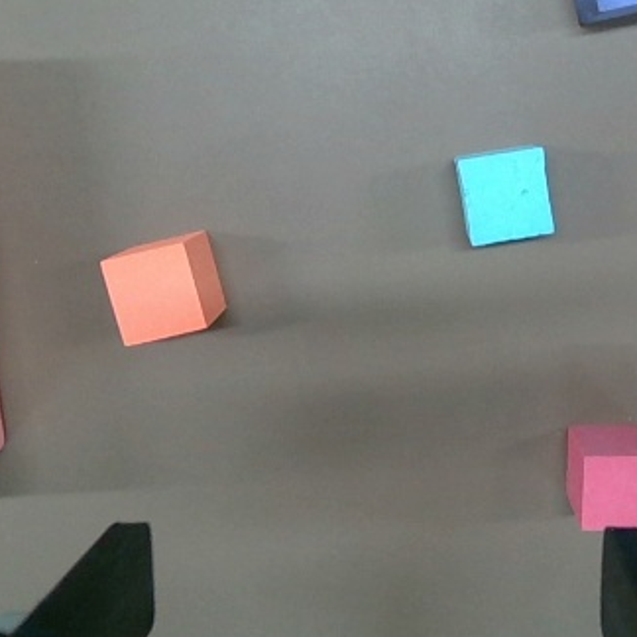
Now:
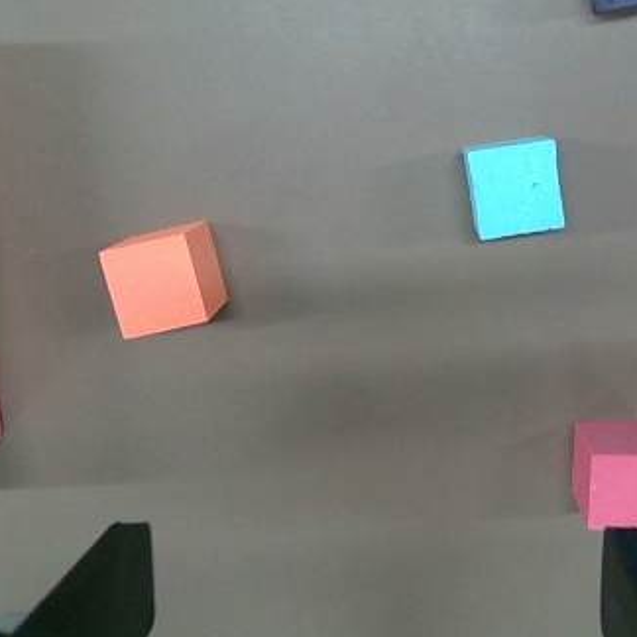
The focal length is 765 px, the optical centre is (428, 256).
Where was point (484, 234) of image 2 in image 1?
[476, 241]
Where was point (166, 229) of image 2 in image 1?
[165, 238]
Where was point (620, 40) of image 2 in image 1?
[606, 51]
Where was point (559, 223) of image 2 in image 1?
[548, 228]
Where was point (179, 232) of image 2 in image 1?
[179, 242]
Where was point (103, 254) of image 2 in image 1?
[104, 264]
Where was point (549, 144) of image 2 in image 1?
[537, 152]
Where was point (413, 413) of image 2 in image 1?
[409, 418]
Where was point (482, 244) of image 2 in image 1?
[474, 251]
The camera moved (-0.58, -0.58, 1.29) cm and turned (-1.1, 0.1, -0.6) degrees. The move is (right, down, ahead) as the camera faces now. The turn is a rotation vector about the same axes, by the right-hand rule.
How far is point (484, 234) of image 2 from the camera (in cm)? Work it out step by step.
Match in image 1: (476, 241)
Lens distortion: small
Corrected for the turn = (476, 241) rotated by (1.1, -0.1, 0.6) degrees = (475, 227)
Parallax in x = 475 - 484 = -9 px, too small to triangulate
Depth by eye ~ 50.7 cm
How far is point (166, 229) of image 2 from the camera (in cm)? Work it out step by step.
Match in image 1: (165, 238)
Lens distortion: small
Corrected for the turn = (165, 238) rotated by (1.1, -0.1, 0.6) degrees = (164, 221)
Parallax in y = 221 - 229 = -8 px, too small to triangulate
Depth by eye ~ 55.9 cm
